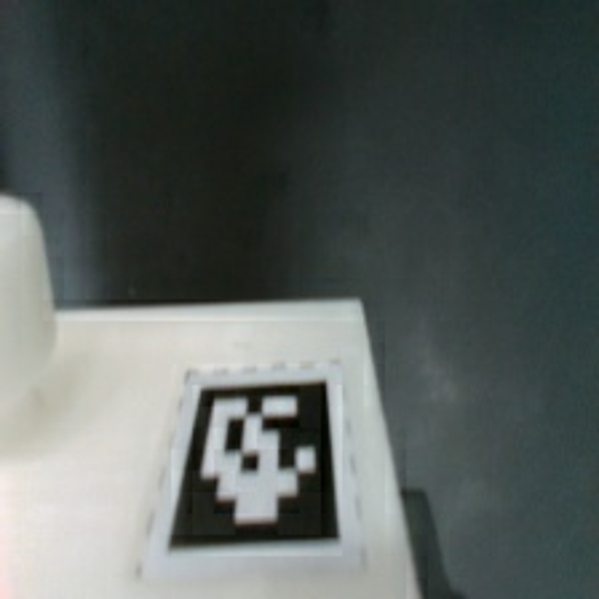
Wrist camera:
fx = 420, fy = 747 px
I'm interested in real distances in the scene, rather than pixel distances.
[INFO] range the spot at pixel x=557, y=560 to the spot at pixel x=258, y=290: 13 cm
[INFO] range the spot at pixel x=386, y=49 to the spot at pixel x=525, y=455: 10 cm
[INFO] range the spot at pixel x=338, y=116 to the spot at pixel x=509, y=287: 7 cm
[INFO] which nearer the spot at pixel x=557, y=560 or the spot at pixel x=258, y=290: The spot at pixel x=258, y=290
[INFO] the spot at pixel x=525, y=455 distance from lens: 16 cm
